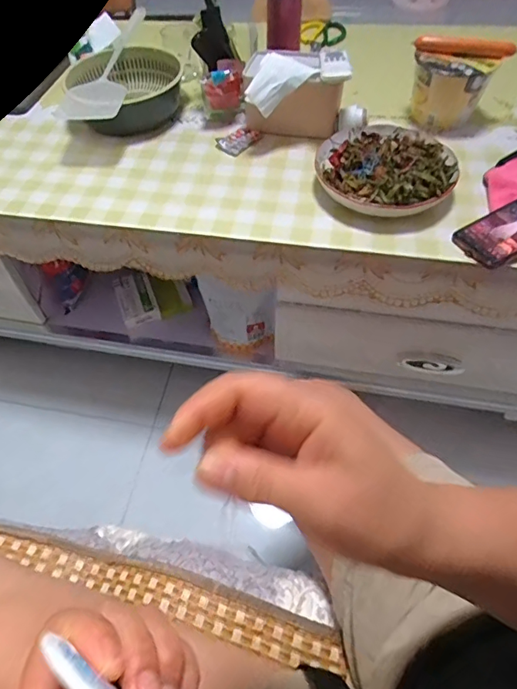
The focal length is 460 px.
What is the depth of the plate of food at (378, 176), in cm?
71.9
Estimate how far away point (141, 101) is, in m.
0.860
